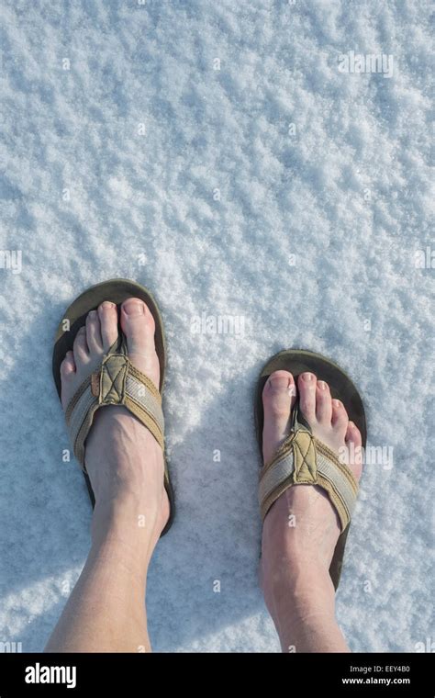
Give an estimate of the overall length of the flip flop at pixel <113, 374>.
26 centimeters
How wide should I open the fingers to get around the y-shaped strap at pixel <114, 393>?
10 centimeters
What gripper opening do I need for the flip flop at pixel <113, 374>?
11 centimeters
